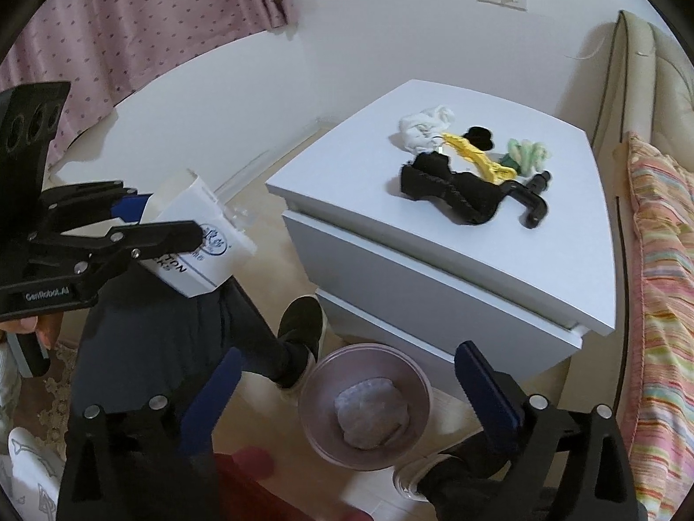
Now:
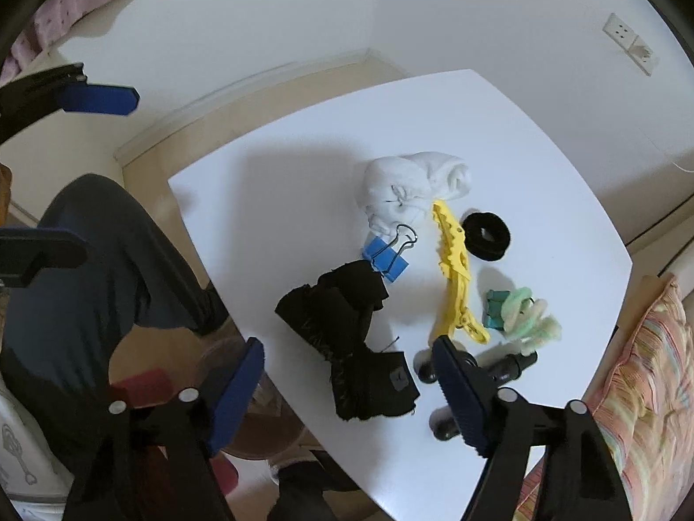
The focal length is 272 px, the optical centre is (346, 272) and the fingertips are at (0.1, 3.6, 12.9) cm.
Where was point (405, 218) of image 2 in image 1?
[433, 137]
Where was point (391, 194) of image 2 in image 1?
[418, 131]
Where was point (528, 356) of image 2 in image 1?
[544, 173]
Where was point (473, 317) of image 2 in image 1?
[498, 164]
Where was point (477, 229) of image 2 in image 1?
[472, 135]
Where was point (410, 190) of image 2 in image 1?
[427, 124]
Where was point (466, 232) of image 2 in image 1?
[467, 138]
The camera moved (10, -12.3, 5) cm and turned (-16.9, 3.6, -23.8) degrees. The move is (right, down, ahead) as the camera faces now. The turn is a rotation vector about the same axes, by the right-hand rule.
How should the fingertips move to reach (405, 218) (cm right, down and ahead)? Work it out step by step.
Same point in image 1: (433, 137)
Lens distortion: too large to triangulate
Depth by eye ≈ 15.4 cm
Right of the camera ≈ 3.5 cm
Down from the camera ≈ -3.1 cm
From the fingertips = (right, down, depth) - fingertips = (3.5, -3.1, 15.4) - (0.1, 3.6, 12.9) = (3.4, -6.7, 2.5) cm
Between the fingers? no
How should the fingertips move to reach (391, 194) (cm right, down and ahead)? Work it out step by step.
Same point in image 1: (418, 131)
Lens distortion: too large to triangulate
Depth by eye ≈ 15.2 cm
Right of the camera ≈ 2.6 cm
Down from the camera ≈ -4.5 cm
From the fingertips = (right, down, depth) - fingertips = (2.6, -4.5, 15.2) - (0.1, 3.6, 12.9) = (2.5, -8.1, 2.3) cm
Between the fingers? no
